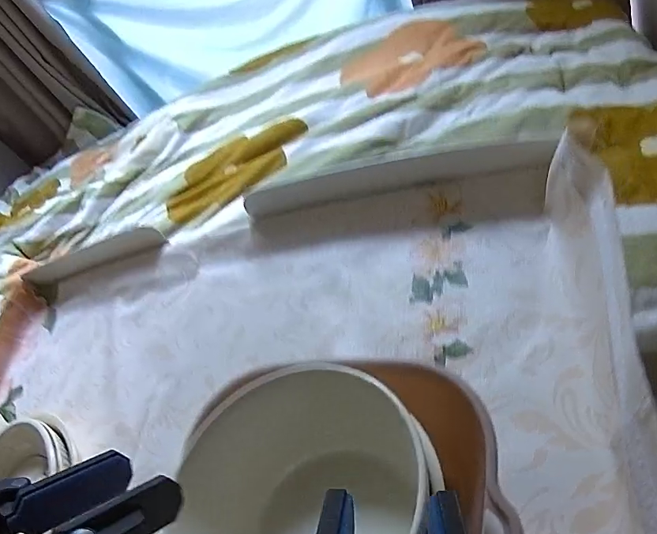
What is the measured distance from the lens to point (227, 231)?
16.58 inches

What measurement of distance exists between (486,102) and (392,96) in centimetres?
18.1

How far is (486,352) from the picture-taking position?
0.823 ft

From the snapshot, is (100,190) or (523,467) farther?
(100,190)

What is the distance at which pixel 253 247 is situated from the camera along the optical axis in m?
0.397

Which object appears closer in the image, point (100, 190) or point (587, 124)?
point (587, 124)

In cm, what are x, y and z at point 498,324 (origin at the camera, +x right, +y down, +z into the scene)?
(9.5, 3.0, 25.9)

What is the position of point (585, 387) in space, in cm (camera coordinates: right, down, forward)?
(12.9, 5.6, 21.3)

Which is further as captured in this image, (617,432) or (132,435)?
(132,435)

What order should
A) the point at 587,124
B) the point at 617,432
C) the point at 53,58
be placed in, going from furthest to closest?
the point at 53,58 > the point at 587,124 > the point at 617,432

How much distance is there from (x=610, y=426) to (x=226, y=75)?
1.272 meters

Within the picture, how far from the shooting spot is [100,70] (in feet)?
5.185

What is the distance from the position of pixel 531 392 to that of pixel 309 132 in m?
0.745

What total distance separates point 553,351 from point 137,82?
1805mm

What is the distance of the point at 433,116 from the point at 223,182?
394 mm

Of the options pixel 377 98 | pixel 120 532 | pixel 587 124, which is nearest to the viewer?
pixel 120 532

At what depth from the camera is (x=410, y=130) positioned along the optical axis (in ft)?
2.522

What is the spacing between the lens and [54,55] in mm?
1444

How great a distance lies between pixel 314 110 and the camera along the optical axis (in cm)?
92.8

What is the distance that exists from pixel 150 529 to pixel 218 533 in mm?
24

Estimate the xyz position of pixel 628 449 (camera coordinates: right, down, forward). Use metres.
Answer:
(0.125, 0.070, 0.163)

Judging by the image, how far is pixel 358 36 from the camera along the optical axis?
105.7 cm

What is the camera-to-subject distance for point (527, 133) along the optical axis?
0.647 meters
